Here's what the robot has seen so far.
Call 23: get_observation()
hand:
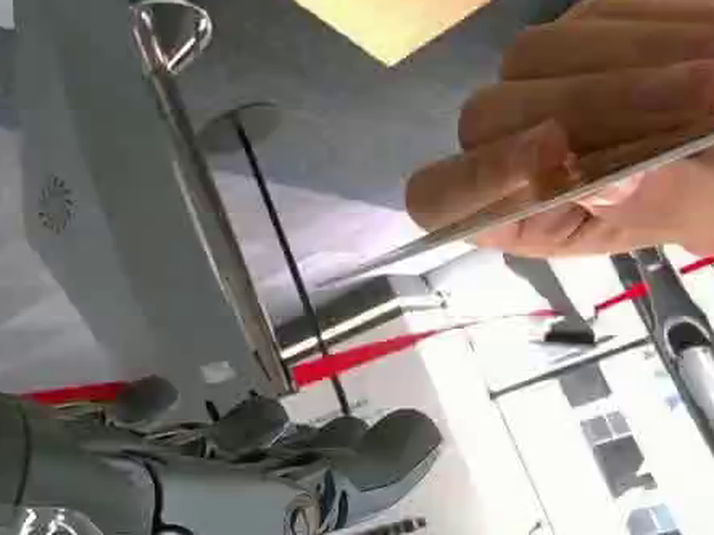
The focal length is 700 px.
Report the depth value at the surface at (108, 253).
3.3 ft
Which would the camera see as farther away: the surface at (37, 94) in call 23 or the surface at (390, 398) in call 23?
The surface at (390, 398) in call 23
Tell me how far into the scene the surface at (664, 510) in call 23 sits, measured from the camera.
17.8 ft
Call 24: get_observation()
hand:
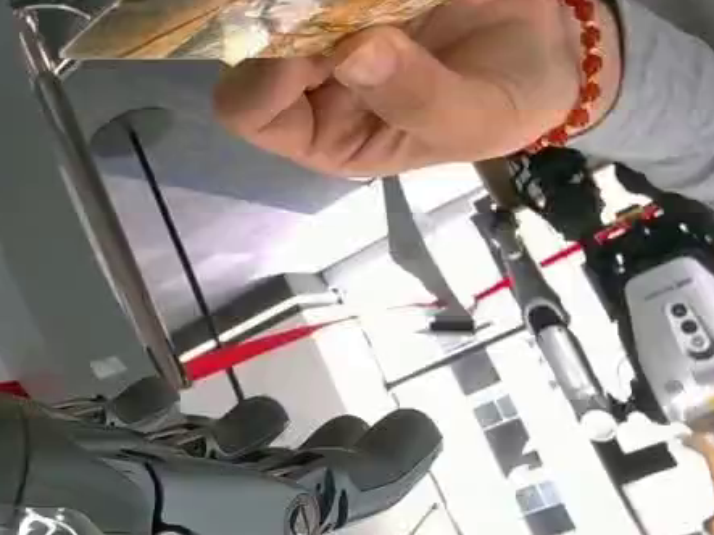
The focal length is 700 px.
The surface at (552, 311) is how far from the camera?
6.1 ft
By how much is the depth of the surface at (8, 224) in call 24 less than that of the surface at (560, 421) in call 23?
15.6 ft
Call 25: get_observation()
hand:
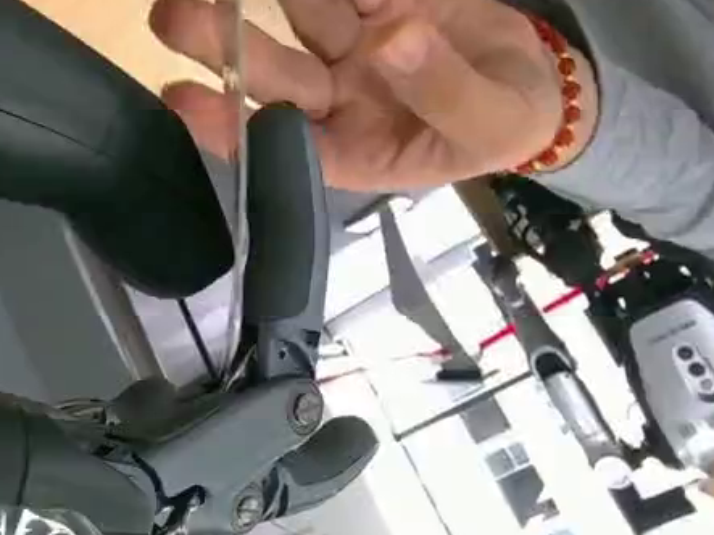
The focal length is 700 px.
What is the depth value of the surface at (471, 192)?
7.8 ft
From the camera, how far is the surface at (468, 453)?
19.3 ft
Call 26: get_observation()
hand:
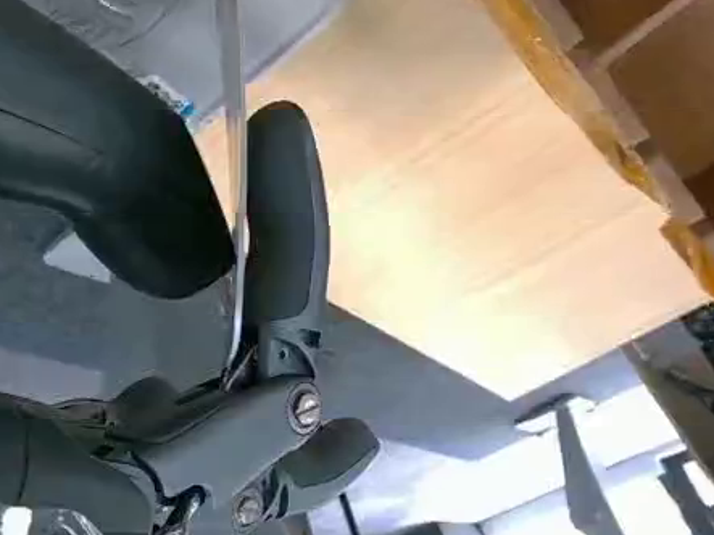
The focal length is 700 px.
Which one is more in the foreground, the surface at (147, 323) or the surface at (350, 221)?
The surface at (350, 221)
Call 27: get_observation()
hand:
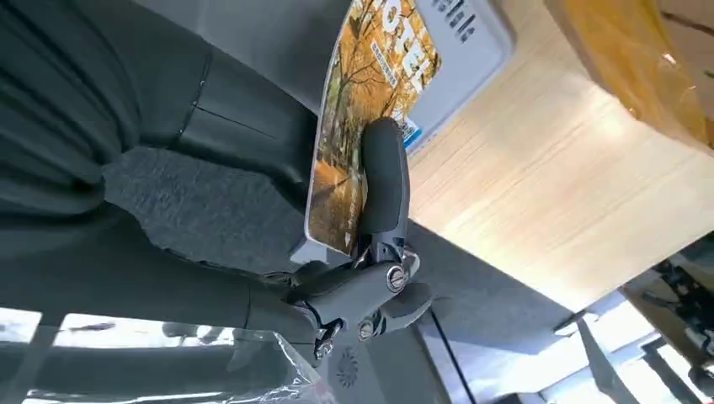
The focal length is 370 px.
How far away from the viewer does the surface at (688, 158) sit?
1.0 ft
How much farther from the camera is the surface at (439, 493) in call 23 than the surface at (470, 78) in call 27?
17.1 ft
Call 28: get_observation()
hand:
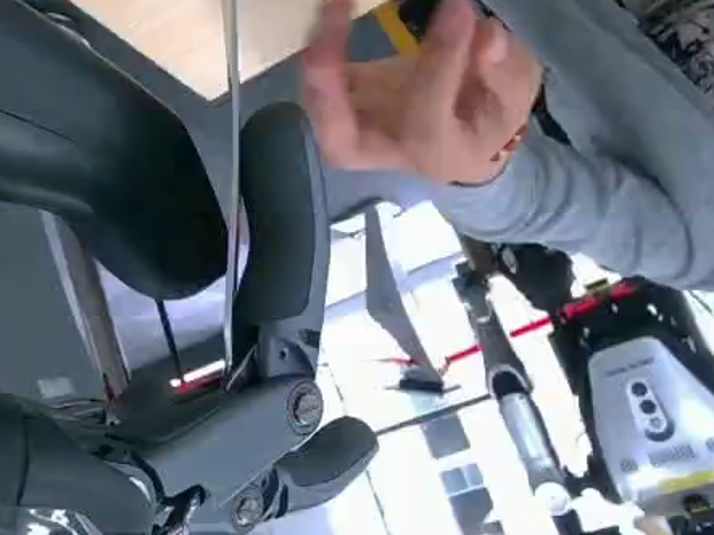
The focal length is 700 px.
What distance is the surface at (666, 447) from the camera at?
5.4 ft
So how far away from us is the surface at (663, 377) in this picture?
5.5 ft
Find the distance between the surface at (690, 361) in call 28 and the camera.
5.5 ft
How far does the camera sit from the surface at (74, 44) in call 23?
3.7 ft
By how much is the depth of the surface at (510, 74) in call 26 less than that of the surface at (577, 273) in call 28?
5.3 ft
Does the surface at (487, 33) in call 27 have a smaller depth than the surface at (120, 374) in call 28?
Yes
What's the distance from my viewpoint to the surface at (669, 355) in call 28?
5.5 ft
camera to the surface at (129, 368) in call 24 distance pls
3.5 ft
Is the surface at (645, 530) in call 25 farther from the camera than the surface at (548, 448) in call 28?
Yes
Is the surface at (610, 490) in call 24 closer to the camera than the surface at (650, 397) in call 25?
No
